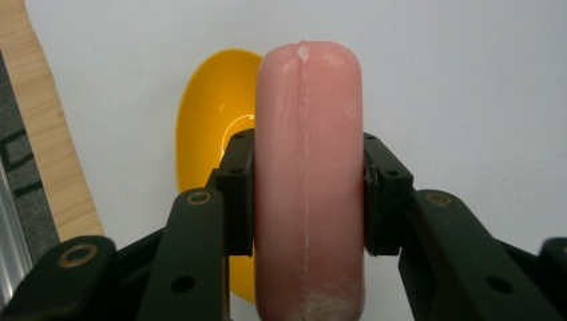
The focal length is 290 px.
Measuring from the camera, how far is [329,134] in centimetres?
7.3

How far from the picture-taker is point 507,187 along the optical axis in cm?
19.1

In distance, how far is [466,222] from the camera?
6.5 centimetres

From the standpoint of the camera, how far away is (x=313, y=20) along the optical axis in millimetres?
215

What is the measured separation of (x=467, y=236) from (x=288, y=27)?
0.195m

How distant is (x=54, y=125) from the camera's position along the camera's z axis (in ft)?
0.673

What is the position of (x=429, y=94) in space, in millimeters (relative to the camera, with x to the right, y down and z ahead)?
(103, -47, 204)

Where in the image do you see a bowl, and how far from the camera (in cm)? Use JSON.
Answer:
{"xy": [210, 126], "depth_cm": 16.4}

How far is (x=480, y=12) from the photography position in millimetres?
216

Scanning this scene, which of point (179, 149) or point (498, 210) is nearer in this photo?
point (179, 149)

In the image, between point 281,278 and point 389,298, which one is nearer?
point 281,278

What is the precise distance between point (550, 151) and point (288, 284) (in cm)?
22.2

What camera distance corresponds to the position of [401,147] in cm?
19.7

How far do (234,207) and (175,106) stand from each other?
0.488 feet

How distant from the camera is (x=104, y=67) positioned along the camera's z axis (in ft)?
0.686

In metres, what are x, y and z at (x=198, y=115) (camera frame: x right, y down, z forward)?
(-0.046, -0.024, 0.157)

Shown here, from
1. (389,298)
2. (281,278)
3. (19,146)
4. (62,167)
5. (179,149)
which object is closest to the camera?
(281,278)

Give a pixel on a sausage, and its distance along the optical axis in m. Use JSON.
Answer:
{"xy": [308, 181], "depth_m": 0.072}

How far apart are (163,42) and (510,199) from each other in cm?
26.4
